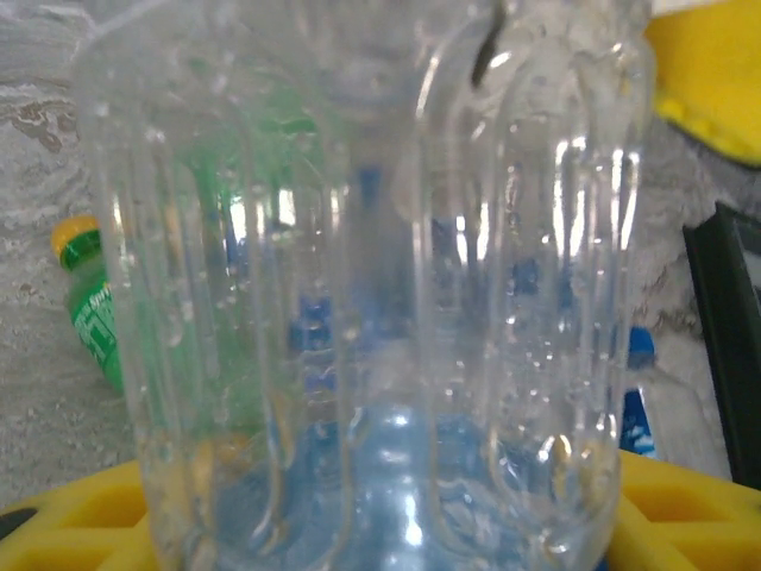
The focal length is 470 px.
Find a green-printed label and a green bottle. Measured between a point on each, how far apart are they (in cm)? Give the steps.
Green-printed label: pixel (93, 315), depth ≈ 21.2 cm
Green bottle: pixel (75, 240), depth ≈ 24.6 cm
Difference across the image ≈ 4.9 cm
Depth difference = 24.6 - 21.2 = 3.4 cm
Distance = sqrt(difference across the image^2 + depth difference^2) = sqrt(4.9^2 + 3.4^2) = 6.0 cm
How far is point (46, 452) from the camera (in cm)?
22.2
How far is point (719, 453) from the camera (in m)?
0.347
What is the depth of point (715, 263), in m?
0.436
